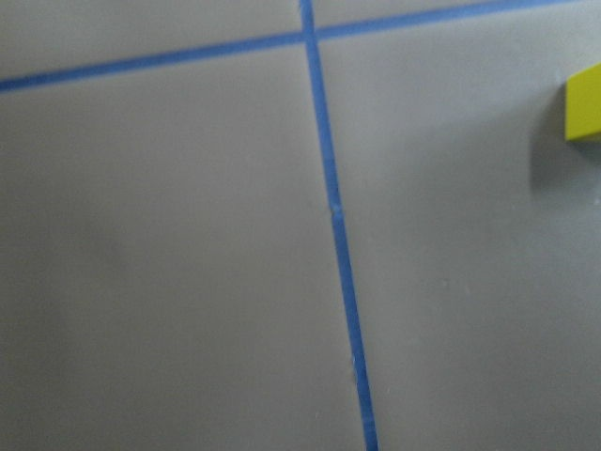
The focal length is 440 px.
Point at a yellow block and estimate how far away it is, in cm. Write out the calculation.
Location: (584, 112)
Edge pixels: (582, 70), (582, 141)
Apparent size = 141 - 70 = 71 px
Actual size ≈ 5.2 cm
Distance from the camera = focal length · actual size / apparent size = 440 · 5.2 / 71 = 32.2 cm
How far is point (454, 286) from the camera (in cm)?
34.3
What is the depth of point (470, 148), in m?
0.340
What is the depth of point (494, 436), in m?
0.346
